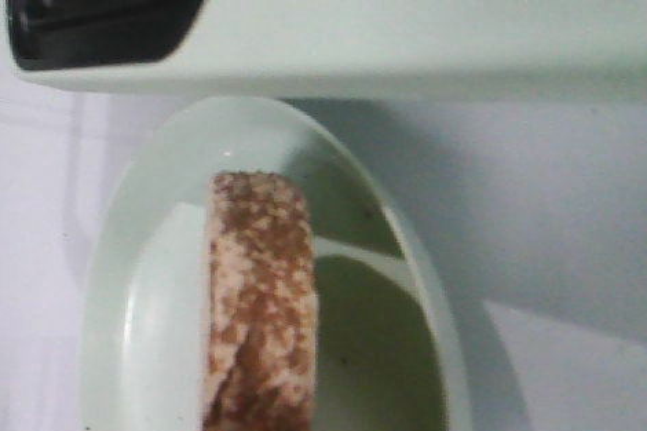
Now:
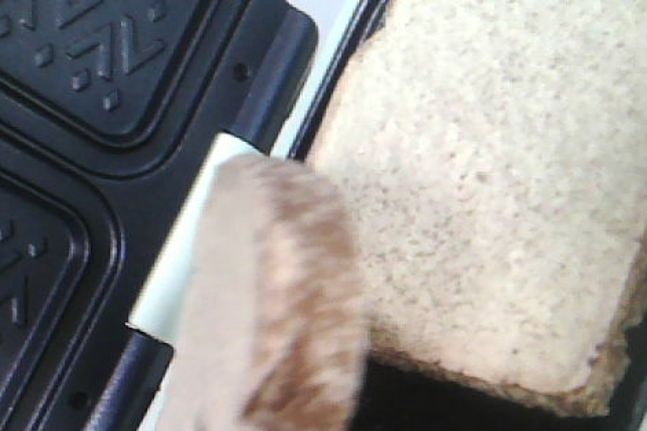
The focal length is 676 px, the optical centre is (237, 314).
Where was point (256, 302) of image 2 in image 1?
moved
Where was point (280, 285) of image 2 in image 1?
moved
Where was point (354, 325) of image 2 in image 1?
moved
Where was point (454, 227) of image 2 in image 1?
out of view
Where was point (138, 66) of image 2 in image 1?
out of view
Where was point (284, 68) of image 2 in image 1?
out of view
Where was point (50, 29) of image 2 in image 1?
out of view
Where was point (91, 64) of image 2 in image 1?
out of view
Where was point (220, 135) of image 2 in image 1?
out of view
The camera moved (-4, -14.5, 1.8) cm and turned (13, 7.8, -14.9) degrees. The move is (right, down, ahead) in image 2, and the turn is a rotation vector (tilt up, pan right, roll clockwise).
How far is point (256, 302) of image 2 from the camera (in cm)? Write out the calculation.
In image 1: it moved, so can't triangulate
Depth by eye ~ 10.5 cm
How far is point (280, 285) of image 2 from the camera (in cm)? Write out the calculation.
In image 1: it moved, so can't triangulate
Depth by eye ~ 10.3 cm
